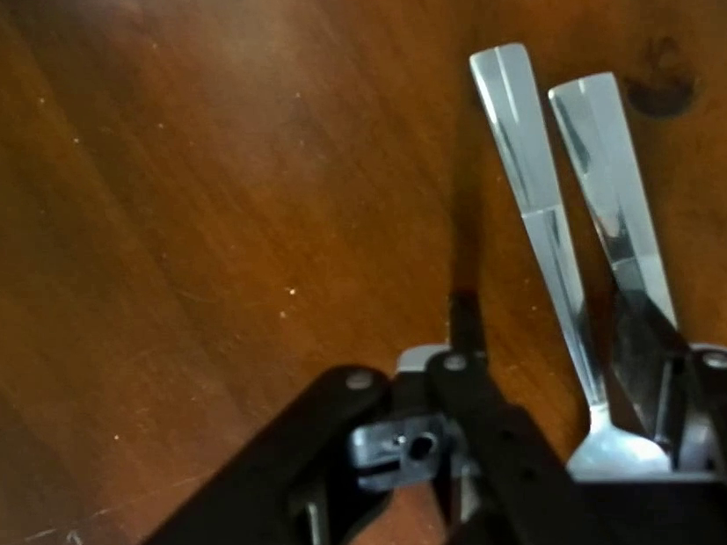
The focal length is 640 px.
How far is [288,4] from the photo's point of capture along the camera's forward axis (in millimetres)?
171

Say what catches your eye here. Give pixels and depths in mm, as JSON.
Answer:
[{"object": "silver spoon", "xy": [556, 261], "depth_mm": 170}]

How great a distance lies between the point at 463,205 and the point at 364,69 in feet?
0.147

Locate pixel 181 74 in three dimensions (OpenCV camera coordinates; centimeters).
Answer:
(-4.7, -5.2, 17.3)

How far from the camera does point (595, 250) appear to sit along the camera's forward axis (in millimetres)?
170

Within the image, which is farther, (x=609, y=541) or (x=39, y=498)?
(x=39, y=498)

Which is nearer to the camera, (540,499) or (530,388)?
(540,499)

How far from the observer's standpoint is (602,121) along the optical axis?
0.167 metres

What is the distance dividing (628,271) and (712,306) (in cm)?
2.6

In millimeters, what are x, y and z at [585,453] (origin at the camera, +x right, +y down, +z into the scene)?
(60, 49, 169)

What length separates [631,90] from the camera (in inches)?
6.63

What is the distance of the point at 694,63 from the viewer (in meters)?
0.168

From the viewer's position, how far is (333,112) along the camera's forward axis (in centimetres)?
17.2

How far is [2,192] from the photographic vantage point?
0.176 meters

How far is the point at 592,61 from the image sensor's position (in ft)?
0.553

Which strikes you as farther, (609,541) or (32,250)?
(32,250)

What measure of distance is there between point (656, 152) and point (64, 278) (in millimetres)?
161

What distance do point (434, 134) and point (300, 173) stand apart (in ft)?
0.122
